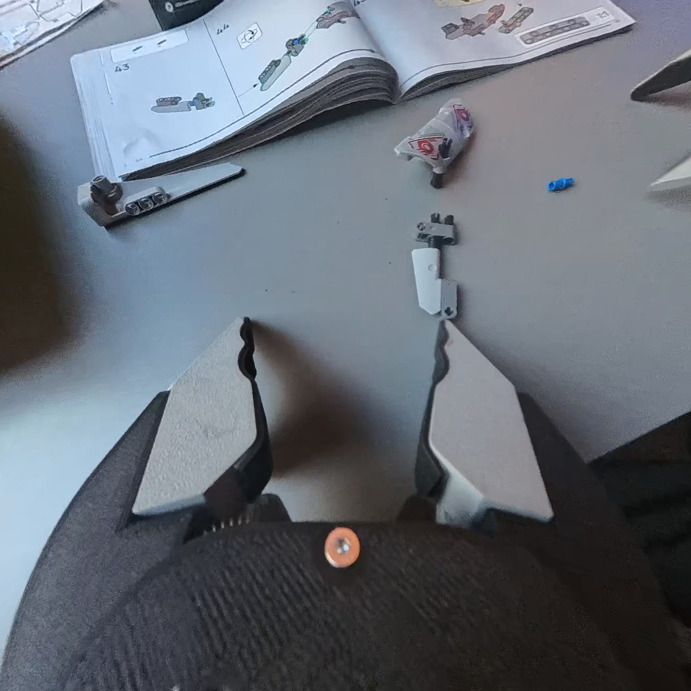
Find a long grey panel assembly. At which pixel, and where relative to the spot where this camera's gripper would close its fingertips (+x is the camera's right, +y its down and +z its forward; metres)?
(142, 194), offset (-0.114, -0.070, 0.011)

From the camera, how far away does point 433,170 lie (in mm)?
168

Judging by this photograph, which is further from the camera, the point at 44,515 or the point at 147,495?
the point at 44,515

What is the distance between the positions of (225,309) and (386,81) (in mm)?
172

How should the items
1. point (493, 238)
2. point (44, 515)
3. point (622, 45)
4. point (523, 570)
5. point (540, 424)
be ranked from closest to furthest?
point (523, 570) → point (540, 424) → point (44, 515) → point (493, 238) → point (622, 45)

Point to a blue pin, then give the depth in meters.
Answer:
(559,184), 0.171 meters

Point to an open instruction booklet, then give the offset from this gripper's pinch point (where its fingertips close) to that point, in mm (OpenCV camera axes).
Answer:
(224,75), offset (-78, -160, 35)

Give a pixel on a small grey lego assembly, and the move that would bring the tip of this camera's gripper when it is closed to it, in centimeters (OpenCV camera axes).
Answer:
[435, 269], offset (4.8, -2.5, 0.0)

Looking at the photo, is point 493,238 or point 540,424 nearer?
point 540,424

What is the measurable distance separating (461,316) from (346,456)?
0.303 ft

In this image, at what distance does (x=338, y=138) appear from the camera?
0.610 ft

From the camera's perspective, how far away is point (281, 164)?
0.591ft

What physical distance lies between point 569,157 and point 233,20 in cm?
24.2

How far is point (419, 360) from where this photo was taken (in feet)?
0.481

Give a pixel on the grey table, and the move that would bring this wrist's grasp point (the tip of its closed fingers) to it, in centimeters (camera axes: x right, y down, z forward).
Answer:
(299, 243), offset (-2.6, -4.3, 1.3)

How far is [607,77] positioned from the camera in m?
0.202

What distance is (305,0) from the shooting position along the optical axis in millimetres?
182

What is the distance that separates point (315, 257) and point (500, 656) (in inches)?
6.23

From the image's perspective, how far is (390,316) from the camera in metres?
0.153

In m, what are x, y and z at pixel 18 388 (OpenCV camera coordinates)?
(-0.159, 0.021, 0.141)

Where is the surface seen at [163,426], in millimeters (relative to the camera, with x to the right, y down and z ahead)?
(-48, 21, 76)

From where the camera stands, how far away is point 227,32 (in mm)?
198
